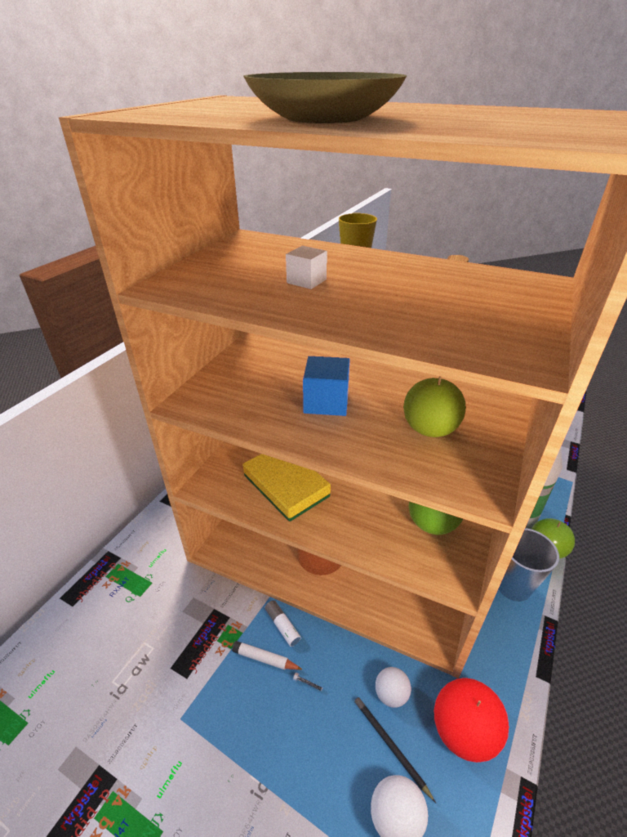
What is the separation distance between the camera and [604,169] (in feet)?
0.81

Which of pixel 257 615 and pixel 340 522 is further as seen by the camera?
pixel 257 615

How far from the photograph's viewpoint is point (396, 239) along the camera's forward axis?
3.04m

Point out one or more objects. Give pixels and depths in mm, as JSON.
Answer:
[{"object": "cup", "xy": [532, 557], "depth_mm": 683}, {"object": "marker", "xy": [264, 656], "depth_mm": 606}]

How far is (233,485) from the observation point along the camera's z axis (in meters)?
0.65

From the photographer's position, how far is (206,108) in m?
0.42

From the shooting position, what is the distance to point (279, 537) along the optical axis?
0.58m

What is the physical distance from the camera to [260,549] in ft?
2.43

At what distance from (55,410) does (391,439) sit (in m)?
0.45

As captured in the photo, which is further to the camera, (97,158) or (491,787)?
(491,787)

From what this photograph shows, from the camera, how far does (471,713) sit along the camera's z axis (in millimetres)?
500

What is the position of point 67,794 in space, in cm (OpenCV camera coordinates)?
(-26.7, 40.7, 50.6)

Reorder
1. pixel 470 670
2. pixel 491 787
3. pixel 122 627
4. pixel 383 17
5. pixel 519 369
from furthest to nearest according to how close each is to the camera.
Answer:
pixel 383 17 > pixel 122 627 > pixel 470 670 > pixel 491 787 > pixel 519 369

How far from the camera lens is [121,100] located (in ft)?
7.08

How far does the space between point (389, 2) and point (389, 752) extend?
299.2cm

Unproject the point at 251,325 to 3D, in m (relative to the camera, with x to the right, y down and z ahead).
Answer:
(-0.054, -0.081, 0.407)

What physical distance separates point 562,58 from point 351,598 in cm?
342.2

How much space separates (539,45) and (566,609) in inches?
118.40
